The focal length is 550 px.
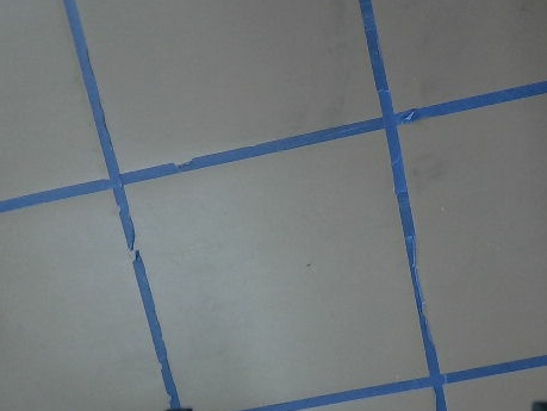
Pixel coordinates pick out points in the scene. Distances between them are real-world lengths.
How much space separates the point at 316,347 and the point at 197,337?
109 millimetres

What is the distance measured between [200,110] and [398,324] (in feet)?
0.841

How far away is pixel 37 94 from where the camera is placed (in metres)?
0.495

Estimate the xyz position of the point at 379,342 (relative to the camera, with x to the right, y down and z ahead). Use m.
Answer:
(0.096, 0.124, 0.492)

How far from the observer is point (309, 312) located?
496 mm

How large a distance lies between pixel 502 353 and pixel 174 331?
0.977 feet

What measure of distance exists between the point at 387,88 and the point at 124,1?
0.231 meters

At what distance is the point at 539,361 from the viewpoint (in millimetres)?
478

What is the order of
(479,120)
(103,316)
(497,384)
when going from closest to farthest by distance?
(479,120) < (497,384) < (103,316)

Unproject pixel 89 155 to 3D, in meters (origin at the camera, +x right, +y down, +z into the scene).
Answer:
(-0.159, -0.043, 0.497)

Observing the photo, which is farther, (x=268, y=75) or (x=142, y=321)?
(x=142, y=321)

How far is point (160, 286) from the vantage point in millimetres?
508

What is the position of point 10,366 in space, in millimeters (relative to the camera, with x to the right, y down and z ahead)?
(-247, 152, 537)

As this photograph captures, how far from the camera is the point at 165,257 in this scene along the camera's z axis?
1.652ft

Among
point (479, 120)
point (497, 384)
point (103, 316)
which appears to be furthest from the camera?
point (103, 316)

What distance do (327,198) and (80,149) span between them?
0.219 metres

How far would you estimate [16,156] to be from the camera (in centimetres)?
50.6

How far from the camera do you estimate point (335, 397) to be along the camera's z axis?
1.658 ft

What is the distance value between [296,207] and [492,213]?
0.558ft

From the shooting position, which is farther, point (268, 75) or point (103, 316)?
point (103, 316)

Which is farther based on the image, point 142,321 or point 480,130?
point 142,321

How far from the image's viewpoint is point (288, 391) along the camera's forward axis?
1.670 ft

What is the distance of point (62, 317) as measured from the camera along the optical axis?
524mm
